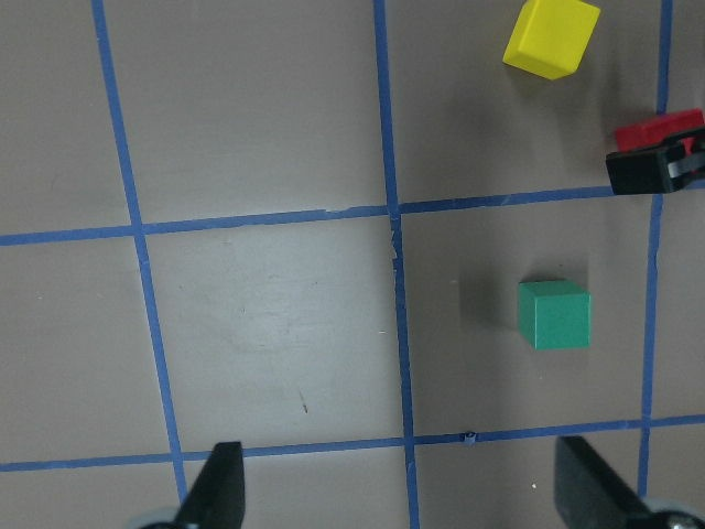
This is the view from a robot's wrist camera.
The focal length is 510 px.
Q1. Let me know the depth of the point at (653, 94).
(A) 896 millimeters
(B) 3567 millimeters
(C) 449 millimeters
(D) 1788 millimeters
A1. (C) 449 millimeters

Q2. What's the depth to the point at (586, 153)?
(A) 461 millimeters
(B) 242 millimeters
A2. (A) 461 millimeters

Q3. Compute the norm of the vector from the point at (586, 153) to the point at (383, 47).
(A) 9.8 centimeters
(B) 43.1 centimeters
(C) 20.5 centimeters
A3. (C) 20.5 centimeters

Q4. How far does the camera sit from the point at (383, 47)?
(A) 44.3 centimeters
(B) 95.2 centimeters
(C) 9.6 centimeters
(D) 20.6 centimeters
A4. (A) 44.3 centimeters

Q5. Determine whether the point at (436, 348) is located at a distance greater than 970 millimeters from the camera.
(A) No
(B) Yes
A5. (A) No

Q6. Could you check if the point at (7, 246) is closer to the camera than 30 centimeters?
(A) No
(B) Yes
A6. (A) No

